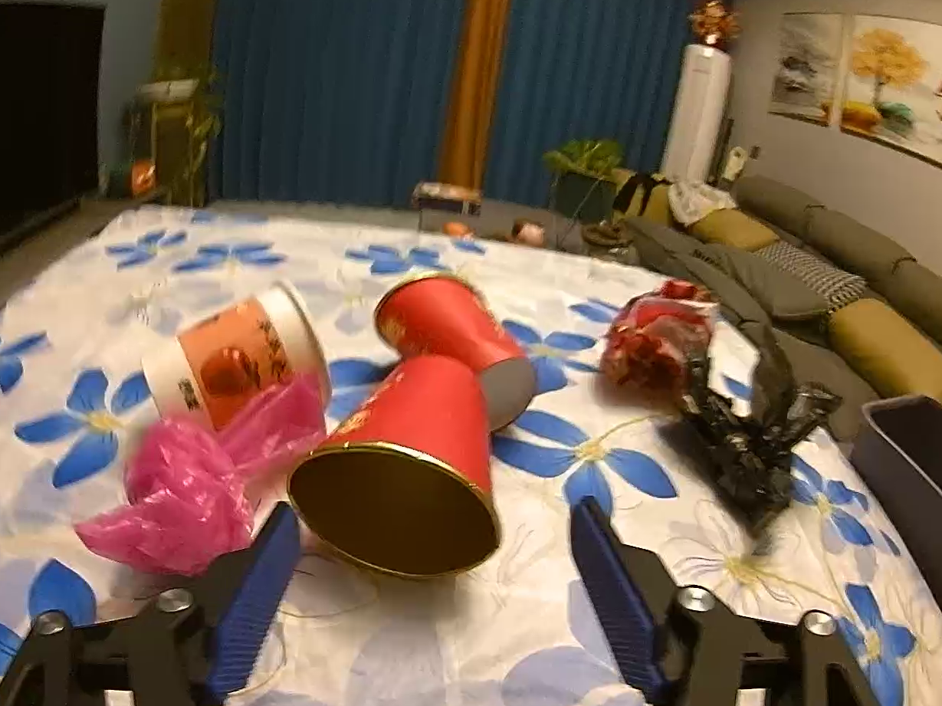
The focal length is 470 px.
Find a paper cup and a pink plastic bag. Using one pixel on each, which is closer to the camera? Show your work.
Paper cup: pixel (395, 490), depth ≈ 19.6 cm
Pink plastic bag: pixel (187, 513), depth ≈ 13.2 cm
Compare the depths: 13.2 < 19.6
Answer: pink plastic bag
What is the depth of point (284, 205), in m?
2.901
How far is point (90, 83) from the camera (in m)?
1.104
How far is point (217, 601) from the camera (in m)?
0.074
